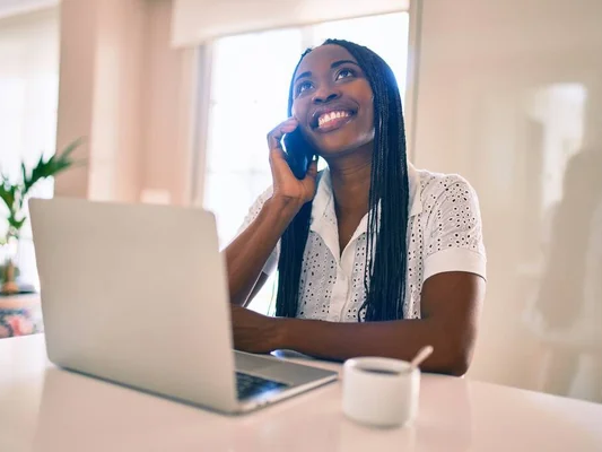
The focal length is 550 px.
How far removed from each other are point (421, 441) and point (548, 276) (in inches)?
66.5

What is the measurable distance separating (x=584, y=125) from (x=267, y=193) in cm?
127

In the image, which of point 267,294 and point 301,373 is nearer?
point 301,373

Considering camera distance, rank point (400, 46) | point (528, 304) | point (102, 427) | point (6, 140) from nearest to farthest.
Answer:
point (102, 427) < point (528, 304) < point (400, 46) < point (6, 140)

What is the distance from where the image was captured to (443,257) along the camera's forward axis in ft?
3.50

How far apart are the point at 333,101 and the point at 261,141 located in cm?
202

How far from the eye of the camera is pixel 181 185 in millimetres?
3505

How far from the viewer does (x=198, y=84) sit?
3.48 meters

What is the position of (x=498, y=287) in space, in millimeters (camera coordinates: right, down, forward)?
(788, 245, 2165)

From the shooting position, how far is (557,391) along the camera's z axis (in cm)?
203

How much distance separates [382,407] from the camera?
598 millimetres

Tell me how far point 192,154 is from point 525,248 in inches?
84.6

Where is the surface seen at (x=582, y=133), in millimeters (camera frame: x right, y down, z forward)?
(1039, -340, 2002)

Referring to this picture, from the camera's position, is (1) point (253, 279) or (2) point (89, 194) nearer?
(1) point (253, 279)

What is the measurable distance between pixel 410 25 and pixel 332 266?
5.11 ft

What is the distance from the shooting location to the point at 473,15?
7.40ft

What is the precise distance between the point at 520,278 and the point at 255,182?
5.61 feet

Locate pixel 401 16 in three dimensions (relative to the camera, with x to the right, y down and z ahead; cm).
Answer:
(51, -107, 278)

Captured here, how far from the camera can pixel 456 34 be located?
230 centimetres

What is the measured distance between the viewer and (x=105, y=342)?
72cm

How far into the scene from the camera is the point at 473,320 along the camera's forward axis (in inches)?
38.6

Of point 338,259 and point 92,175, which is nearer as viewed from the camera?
point 338,259

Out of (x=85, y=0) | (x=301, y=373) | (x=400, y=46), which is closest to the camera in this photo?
(x=301, y=373)
